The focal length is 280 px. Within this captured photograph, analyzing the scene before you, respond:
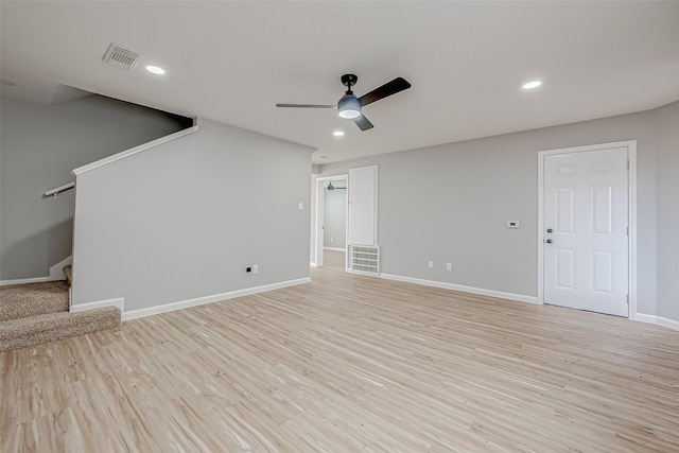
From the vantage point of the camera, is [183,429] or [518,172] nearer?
[183,429]

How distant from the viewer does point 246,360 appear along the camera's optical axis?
2.40 metres

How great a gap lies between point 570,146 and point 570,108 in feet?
2.46

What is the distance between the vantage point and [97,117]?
3.95 m

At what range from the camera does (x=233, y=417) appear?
1700 mm

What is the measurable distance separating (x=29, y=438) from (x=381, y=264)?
514 centimetres

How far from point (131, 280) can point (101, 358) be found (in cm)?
115

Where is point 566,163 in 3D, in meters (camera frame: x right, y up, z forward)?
(3.23, 0.89, 3.98)

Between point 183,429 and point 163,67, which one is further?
point 163,67

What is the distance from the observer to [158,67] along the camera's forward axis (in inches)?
102

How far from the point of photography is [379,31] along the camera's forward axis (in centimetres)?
203

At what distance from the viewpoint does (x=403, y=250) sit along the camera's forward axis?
18.3 feet

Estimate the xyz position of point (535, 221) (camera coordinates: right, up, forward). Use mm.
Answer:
(2947, 80, 4203)

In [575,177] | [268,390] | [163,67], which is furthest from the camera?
[575,177]

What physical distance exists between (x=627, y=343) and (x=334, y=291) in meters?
3.58

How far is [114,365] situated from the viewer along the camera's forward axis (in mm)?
2281

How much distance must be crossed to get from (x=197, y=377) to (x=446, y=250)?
4.26 metres

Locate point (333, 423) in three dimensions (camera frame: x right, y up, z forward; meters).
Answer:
(-0.03, -1.17, 1.66)

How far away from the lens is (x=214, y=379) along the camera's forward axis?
2.10 metres

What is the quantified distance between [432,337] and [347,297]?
5.59 feet

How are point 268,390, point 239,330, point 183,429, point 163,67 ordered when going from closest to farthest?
point 183,429
point 268,390
point 163,67
point 239,330

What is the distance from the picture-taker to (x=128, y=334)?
2889 millimetres

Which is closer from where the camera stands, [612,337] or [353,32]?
[353,32]
